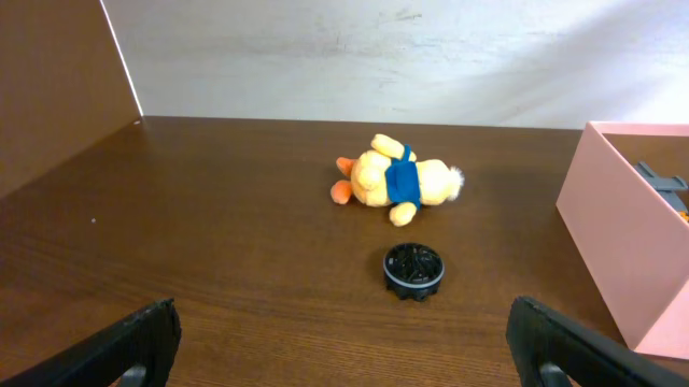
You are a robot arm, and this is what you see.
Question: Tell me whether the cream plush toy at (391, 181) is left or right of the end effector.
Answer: right

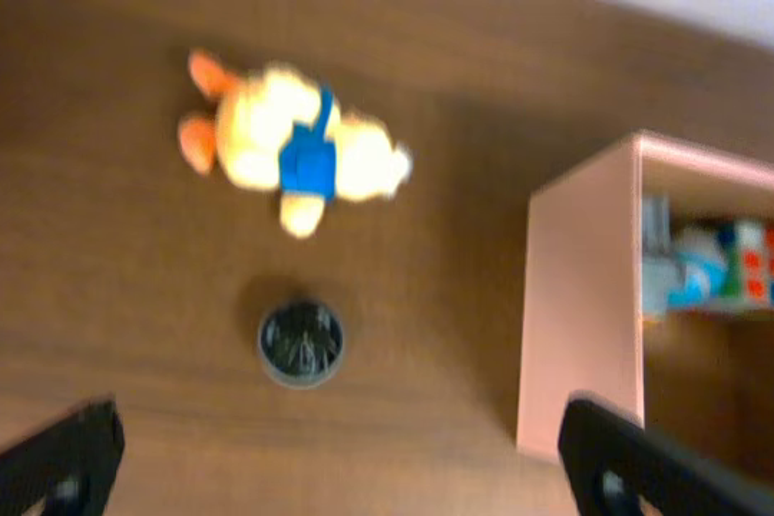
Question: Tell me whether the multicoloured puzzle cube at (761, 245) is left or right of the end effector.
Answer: right

